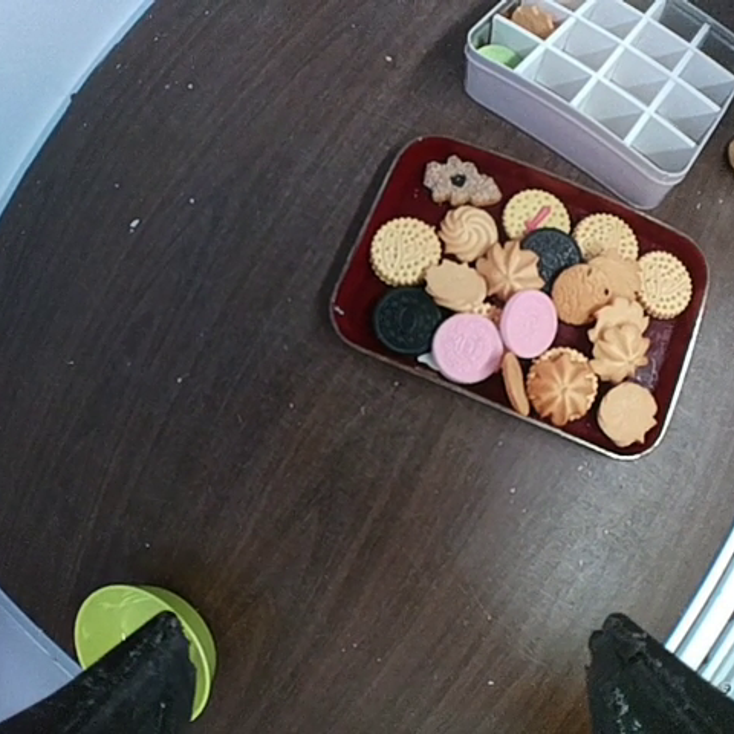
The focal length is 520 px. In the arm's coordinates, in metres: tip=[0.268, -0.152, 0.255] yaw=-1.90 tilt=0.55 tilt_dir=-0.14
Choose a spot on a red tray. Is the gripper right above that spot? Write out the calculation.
Red tray: at (404, 198)
Where the gripper would land: (433, 506)
Error right in the picture ≈ -0.018 m
Error up in the picture ≈ 0.215 m
Picture right, in the arm's axes = (cos(yaw), sin(yaw)) = (cos(-1.90), sin(-1.90)) = (-0.323, -0.946)
Picture up, in the arm's axes = (-sin(yaw), cos(yaw)) = (0.946, -0.323)
Move = error right × picture right + error up × picture up = -0.018 × (-0.323, -0.946) + 0.215 × (0.946, -0.323) = (0.209, -0.052) m
New position = tip + move = (0.268, -0.152) + (0.209, -0.052) = (0.477, -0.204) m
Length of the move = √(0.209² + (-0.052)²) = 0.215 m
Lined up (within 0.02 m)? 0.215 ≥ 0.02, so no
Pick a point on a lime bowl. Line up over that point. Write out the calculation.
Lime bowl: at (115, 610)
Where the gripper would land: (433, 506)
Error right in the picture ≈ -0.232 m
Error up in the picture ≈ -0.090 m
Picture right, in the arm's axes = (cos(yaw), sin(yaw)) = (cos(-1.90), sin(-1.90)) = (-0.323, -0.946)
Picture up, in the arm's axes = (-sin(yaw), cos(yaw)) = (0.946, -0.323)
Move = error right × picture right + error up × picture up = -0.232 × (-0.323, -0.946) + (-0.090) × (0.946, -0.323) = (-0.010, 0.249) m
New position = tip + move = (0.268, -0.152) + (-0.010, 0.249) = (0.258, 0.097) m
Length of the move = √((-0.010)² + 0.249²) = 0.249 m
Lined up already (within 0.02 m)? 0.249 ≥ 0.02, so no
